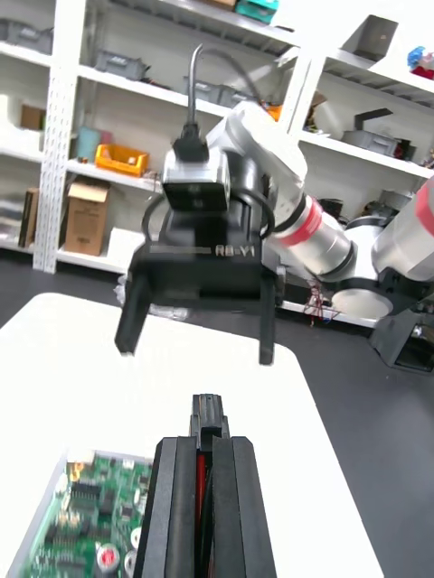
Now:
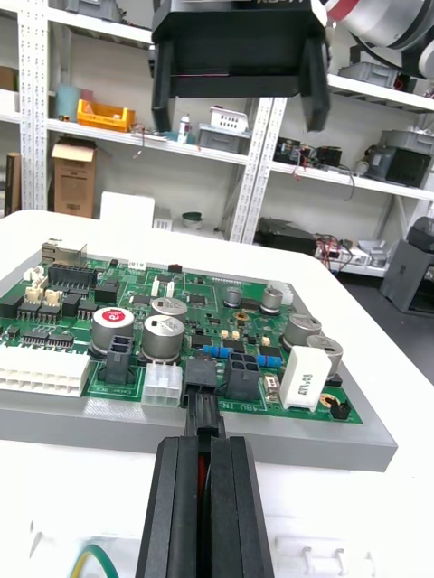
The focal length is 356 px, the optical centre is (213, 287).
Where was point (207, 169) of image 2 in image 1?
hidden
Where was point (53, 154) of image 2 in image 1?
[69, 193]
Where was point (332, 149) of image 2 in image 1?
[333, 201]
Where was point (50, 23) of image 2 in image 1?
[79, 77]
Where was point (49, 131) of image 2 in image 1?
[67, 171]
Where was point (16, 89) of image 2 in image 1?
[42, 129]
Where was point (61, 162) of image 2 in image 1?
[76, 200]
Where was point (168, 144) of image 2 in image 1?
hidden
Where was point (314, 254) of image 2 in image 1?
[308, 302]
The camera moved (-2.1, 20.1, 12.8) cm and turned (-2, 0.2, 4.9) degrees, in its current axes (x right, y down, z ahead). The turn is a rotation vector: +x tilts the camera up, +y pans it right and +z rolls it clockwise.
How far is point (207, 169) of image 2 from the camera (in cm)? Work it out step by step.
Same point in image 1: hidden, so can't triangulate
Depth by eye ≈ 274.2 cm
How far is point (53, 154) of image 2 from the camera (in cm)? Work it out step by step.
Same point in image 1: (69, 193)
Lens distortion: small
With the camera's turn undone = (69, 193) rotated by (2, -0.2, -4.9) degrees = (58, 192)
Disparity in y = 192 − 154 = 38 px
Pixels from centre = 192 − 287 = -95 px
Depth = (focal length × move down − pixels from centre × move ahead) ÷ disparity = (356 × 20.1 − (-95) × 12.8) ÷ 38 = (7155.6 − (-1216)) ÷ 38 = 8371.6 ÷ 38 = 220.3 cm
